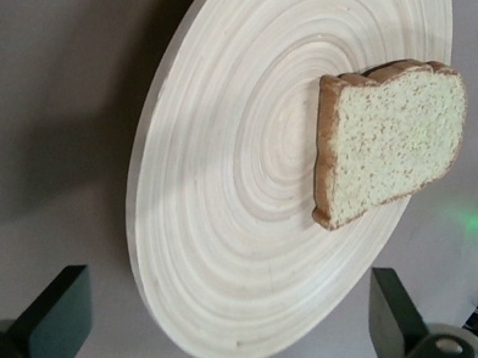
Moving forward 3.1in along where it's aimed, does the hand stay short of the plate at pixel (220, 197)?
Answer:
yep
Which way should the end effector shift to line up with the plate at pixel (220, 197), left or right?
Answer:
left
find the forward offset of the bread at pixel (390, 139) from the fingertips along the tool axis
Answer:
about 19.8cm
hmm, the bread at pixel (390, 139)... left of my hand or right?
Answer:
right
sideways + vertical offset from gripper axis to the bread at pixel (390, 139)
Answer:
right: 10.9cm and up: 2.8cm
